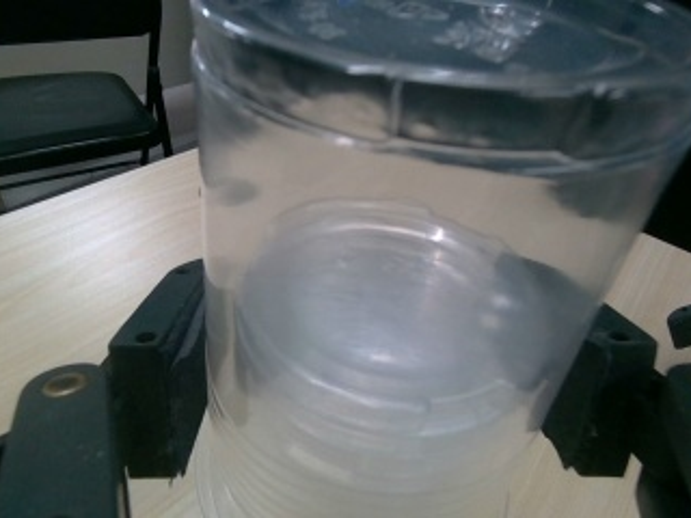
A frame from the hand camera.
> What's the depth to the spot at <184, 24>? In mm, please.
1569
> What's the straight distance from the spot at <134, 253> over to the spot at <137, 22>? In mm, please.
762
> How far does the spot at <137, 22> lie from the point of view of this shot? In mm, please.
890
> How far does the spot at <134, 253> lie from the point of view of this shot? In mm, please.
339
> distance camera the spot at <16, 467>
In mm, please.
48
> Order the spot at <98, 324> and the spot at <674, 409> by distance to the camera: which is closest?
spot at <674, 409>
